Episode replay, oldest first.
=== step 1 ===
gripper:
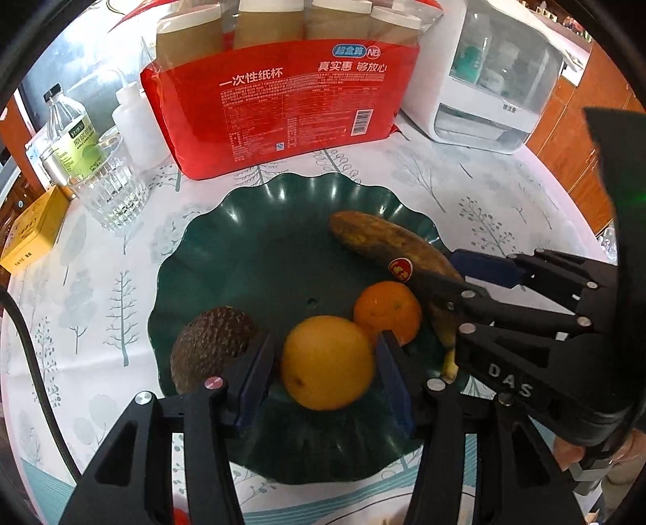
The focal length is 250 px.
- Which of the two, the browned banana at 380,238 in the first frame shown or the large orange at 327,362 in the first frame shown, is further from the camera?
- The browned banana.
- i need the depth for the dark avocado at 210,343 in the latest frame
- 111 millimeters.
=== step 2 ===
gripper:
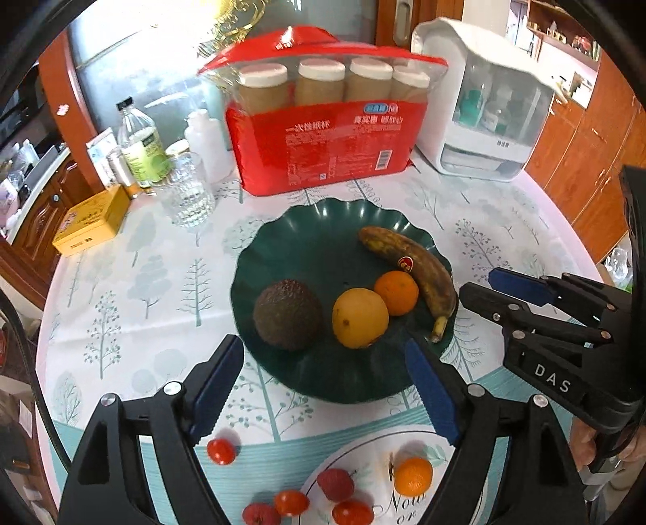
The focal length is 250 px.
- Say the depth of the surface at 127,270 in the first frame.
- 192 millimeters.
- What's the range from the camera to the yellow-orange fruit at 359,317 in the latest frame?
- 203 millimeters.
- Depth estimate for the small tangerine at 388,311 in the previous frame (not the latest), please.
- 146 millimeters.
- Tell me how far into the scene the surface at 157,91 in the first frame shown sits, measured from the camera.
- 130 millimeters.
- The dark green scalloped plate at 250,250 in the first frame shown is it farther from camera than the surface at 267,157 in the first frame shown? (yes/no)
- No.
